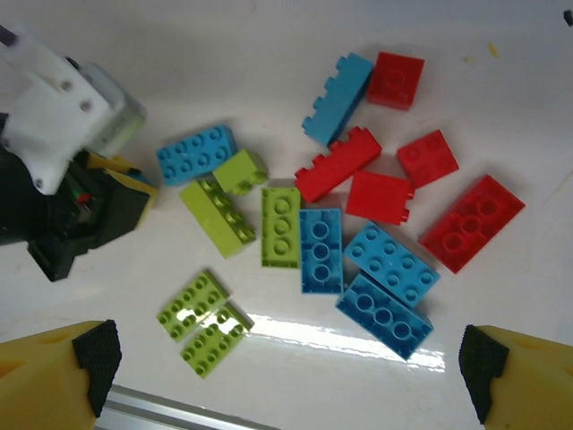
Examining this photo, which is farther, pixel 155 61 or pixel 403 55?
pixel 155 61

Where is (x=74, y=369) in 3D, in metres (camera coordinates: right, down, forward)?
(-0.046, 0.034, 0.076)

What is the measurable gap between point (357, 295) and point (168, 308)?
16.4 centimetres

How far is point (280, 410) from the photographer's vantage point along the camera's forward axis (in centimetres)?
29.7

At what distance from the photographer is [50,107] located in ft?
0.63

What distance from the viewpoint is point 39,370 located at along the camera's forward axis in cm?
6.6

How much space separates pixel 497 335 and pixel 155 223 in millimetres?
288

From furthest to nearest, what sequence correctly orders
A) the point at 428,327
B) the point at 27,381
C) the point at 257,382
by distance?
the point at 257,382
the point at 428,327
the point at 27,381

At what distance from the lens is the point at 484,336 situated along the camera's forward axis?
0.271ft

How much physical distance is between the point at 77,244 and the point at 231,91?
16.7 cm

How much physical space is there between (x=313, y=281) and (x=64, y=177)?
18.1 centimetres

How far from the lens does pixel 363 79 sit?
240 millimetres

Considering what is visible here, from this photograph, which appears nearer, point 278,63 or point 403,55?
point 403,55

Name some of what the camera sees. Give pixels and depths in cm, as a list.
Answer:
- legos (336,166): 24.7 cm

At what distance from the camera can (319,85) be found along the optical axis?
10.93 inches

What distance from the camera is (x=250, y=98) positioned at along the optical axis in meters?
0.29

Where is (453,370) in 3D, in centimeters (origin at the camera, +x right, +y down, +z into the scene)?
(12.8, 11.7, 26.4)

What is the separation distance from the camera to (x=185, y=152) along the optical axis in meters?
0.28
